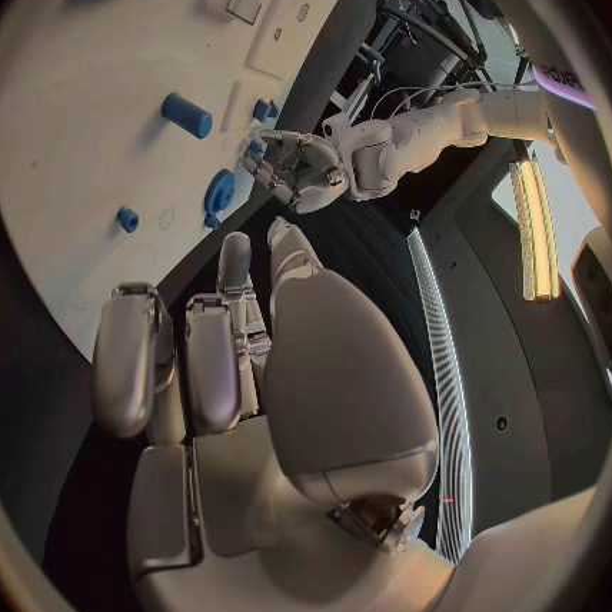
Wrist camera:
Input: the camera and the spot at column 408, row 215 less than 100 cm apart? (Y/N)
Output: N
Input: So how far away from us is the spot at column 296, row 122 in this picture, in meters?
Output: 0.414 m
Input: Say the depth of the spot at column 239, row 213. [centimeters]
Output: 43.9 cm
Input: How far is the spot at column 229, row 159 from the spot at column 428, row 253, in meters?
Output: 3.053 m
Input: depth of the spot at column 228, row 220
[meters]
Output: 0.388 m
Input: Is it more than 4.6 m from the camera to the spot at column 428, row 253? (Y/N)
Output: N
